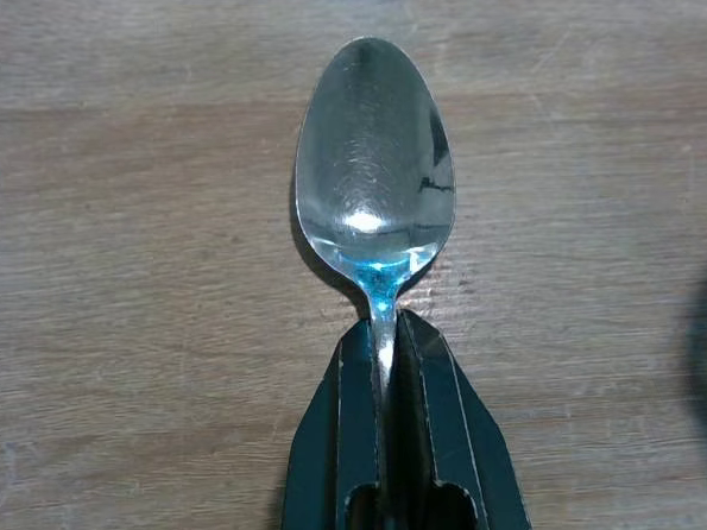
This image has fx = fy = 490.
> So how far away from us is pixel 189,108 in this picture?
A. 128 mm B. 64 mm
A
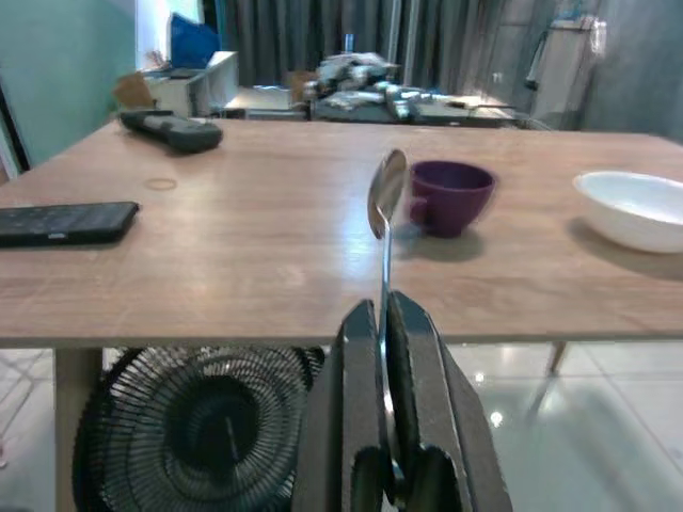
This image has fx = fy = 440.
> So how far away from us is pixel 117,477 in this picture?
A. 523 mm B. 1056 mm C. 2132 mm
A
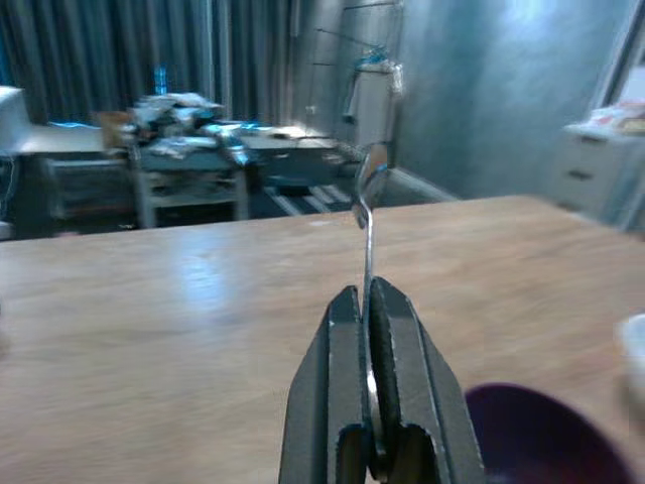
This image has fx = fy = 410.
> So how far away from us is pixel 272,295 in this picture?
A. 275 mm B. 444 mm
B
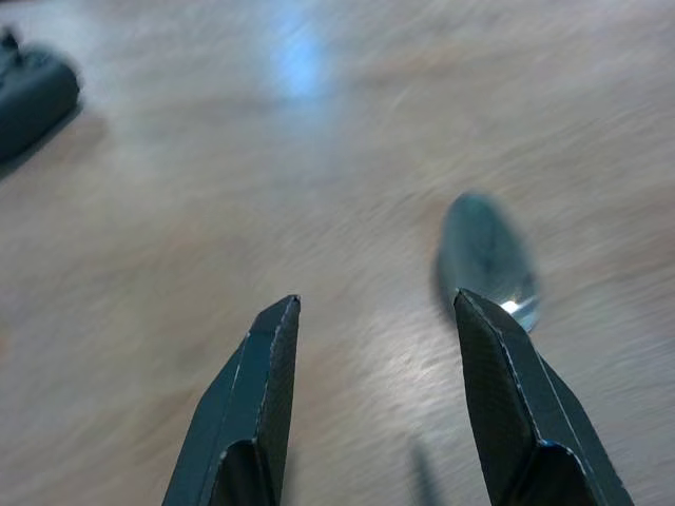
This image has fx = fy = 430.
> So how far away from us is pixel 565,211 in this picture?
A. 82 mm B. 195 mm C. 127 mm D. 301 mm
B
